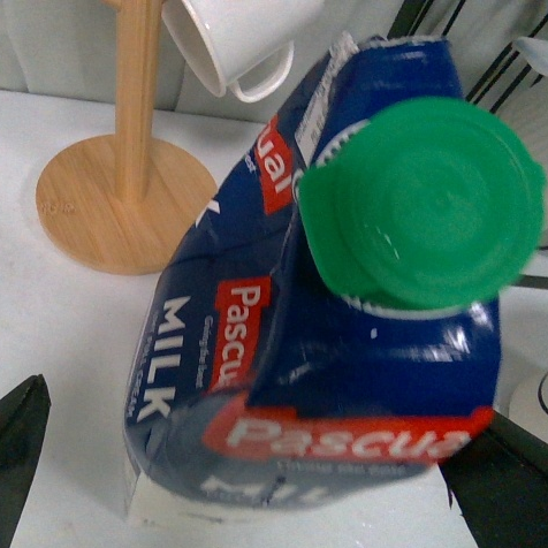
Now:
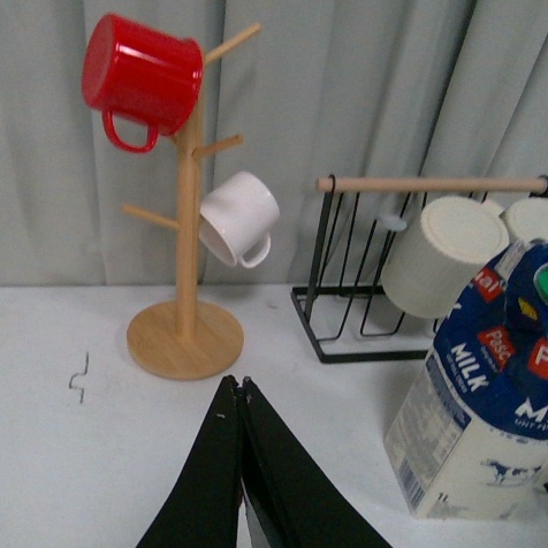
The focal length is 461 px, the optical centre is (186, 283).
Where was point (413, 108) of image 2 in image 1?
out of view
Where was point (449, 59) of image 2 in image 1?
out of view
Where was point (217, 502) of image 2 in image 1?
on the gripper
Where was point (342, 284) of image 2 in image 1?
hidden
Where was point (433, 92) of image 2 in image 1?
out of view
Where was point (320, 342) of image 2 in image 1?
hidden
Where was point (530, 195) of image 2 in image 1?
out of view
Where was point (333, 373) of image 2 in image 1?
hidden
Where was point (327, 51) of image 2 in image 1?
out of view
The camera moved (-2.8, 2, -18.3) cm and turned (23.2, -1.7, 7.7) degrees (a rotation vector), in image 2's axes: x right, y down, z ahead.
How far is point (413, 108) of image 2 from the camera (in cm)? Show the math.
In image 1: out of view, so can't triangulate
Depth by eye ≈ 46.6 cm
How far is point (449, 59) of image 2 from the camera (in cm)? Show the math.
In image 1: out of view, so can't triangulate
Depth by eye ≈ 45.1 cm
